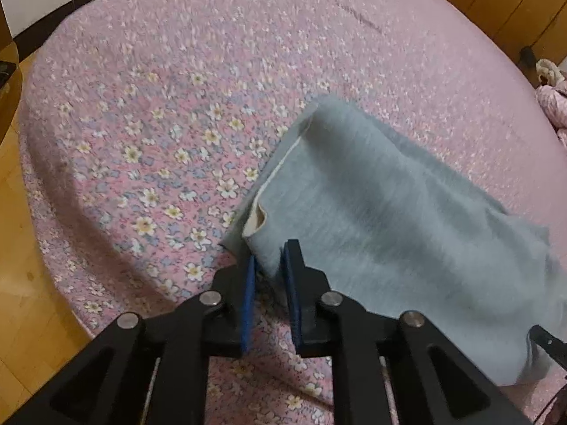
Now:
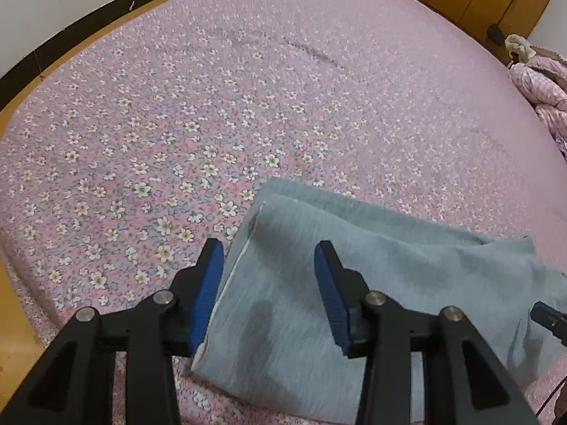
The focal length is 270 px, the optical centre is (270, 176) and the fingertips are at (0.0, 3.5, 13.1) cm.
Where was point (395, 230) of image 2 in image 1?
[432, 168]
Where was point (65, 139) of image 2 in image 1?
[122, 35]
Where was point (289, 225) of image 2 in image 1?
[343, 124]
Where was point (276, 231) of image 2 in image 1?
[330, 129]
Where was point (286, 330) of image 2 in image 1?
[327, 234]
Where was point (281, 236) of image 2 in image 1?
[335, 135]
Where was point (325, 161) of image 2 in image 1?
[370, 96]
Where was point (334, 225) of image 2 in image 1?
[384, 141]
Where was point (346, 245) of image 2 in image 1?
[396, 160]
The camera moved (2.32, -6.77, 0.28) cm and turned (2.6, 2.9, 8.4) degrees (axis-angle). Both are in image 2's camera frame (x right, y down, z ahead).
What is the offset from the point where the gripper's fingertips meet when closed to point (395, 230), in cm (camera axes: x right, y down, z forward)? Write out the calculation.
In image 1: (432, 168)
Lens distortion: too large to triangulate
Estimated depth ≈ 22.3 cm
Right of the camera ≈ 11.3 cm
Down from the camera ≈ 4.9 cm
Offset = (right, down, depth) - fingertips = (11.3, 4.9, 22.3) - (0.0, 3.5, 13.1) = (11.3, 1.4, 9.2) cm
Between the fingers? no
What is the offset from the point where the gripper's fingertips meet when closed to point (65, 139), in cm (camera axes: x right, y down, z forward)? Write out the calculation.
In image 1: (122, 35)
Lens distortion: too large to triangulate
Estimated depth ≈ 20.0 cm
Right of the camera ≈ -19.5 cm
Down from the camera ≈ -3.5 cm
Offset = (right, down, depth) - fingertips = (-19.5, -3.5, 20.0) - (0.0, 3.5, 13.1) = (-19.5, -7.0, 6.9) cm
Between the fingers? no
